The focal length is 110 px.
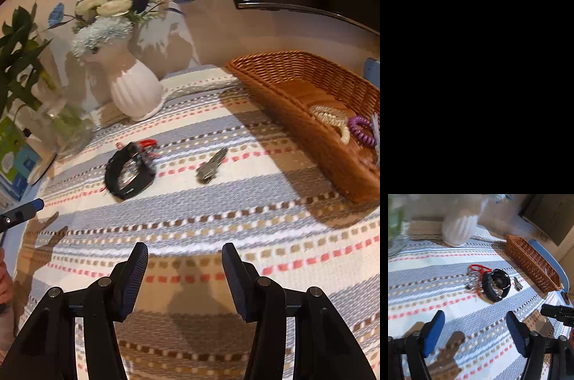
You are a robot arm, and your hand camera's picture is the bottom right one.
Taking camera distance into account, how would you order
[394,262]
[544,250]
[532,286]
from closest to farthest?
[394,262] < [532,286] < [544,250]

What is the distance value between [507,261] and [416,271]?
295mm

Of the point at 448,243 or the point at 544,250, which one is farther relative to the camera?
the point at 544,250

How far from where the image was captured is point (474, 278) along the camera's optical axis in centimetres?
24.5

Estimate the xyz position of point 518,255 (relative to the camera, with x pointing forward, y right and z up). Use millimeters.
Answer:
(356, 136, 113)

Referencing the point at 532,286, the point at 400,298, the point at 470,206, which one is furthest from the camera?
the point at 532,286

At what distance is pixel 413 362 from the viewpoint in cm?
4.4

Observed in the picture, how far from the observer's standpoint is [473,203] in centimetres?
19.3

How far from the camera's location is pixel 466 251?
0.970 ft

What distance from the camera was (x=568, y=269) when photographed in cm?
176.2

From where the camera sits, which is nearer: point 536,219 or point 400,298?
point 400,298

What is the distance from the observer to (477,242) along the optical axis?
1.188 feet

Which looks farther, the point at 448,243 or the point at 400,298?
the point at 448,243

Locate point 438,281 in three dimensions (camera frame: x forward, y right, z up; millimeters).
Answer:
(194, -82, 10)

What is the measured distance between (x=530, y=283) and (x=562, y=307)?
0.150m

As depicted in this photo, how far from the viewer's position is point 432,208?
240mm

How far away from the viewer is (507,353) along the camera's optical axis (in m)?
0.167

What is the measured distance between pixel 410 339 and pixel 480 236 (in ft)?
1.281

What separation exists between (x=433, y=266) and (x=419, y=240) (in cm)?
10.9

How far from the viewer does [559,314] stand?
0.602ft

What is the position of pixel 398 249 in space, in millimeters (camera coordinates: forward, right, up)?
(185, -191, 86)

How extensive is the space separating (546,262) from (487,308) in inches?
16.27

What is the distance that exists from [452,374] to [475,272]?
0.709 feet
